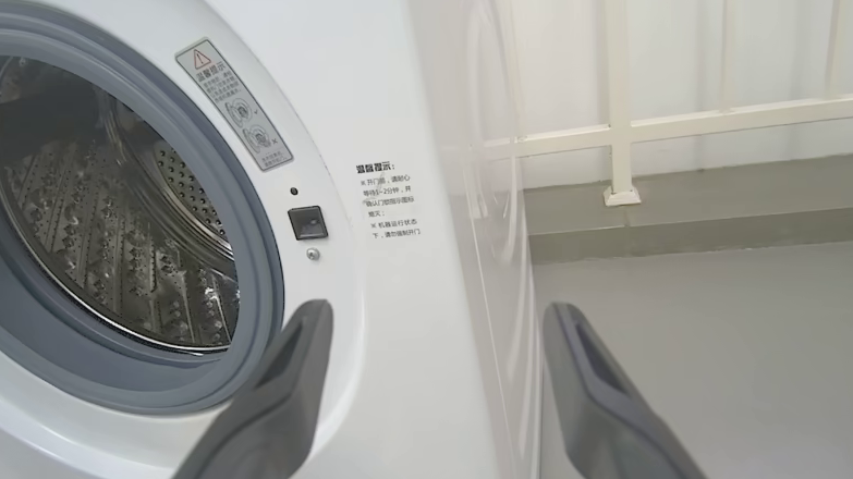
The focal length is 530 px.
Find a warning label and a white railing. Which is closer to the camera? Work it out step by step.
Warning label: at (202, 60), depth ≈ 29.2 cm
White railing: at (706, 123), depth ≈ 98.7 cm
Compare the depths: 29.2 < 98.7
Answer: warning label
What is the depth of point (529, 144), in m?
1.062
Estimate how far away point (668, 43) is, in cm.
98.5
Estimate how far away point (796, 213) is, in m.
0.965
